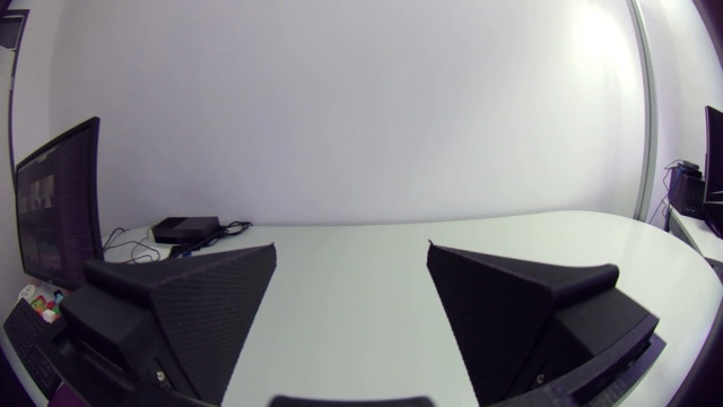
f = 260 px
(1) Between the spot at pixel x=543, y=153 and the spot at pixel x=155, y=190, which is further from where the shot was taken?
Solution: The spot at pixel x=155, y=190.
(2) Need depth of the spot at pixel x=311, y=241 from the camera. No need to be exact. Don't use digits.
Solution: Seven hundred twenty millimetres.
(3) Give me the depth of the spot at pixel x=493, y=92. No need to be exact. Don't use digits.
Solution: Six hundred eighty-one millimetres.
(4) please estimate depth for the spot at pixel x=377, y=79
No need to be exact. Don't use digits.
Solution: Seven hundred two millimetres.
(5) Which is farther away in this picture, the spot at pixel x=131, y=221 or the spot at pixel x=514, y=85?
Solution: The spot at pixel x=131, y=221.
